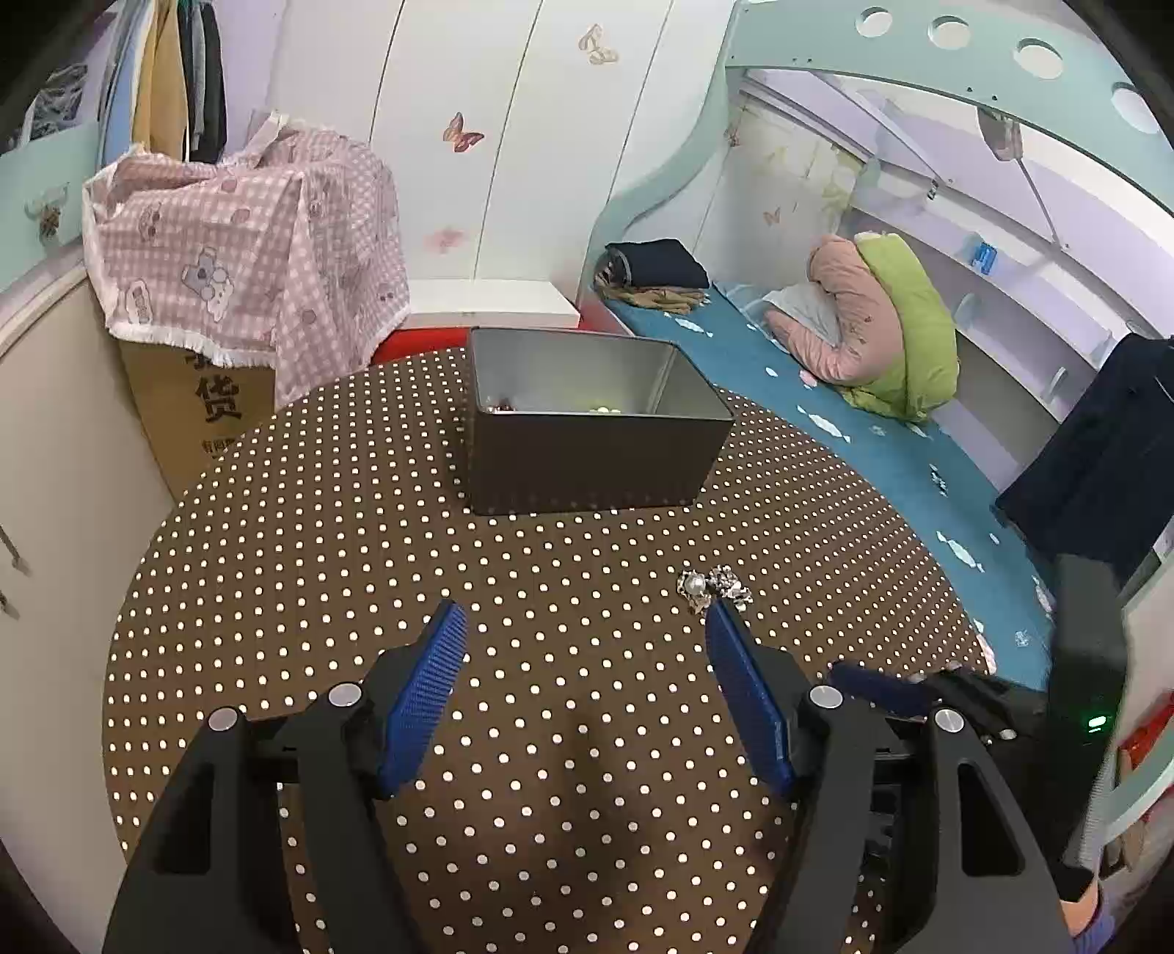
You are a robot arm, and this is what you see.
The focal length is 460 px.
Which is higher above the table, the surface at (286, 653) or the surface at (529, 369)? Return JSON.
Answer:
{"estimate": "surface at (529, 369)"}
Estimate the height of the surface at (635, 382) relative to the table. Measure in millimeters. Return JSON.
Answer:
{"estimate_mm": 33}
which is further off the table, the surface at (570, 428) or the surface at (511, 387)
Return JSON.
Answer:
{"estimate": "surface at (570, 428)"}
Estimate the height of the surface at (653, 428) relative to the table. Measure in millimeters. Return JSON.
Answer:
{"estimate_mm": 61}
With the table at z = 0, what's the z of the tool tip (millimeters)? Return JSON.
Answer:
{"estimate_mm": 75}
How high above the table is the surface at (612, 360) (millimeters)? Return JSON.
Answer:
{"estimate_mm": 50}
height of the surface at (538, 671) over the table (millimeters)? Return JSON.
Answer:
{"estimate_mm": 0}
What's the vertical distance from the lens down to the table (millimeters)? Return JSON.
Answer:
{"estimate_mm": 188}
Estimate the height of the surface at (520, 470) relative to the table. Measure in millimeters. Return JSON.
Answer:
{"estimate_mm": 33}
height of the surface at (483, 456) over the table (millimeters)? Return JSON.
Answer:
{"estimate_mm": 42}
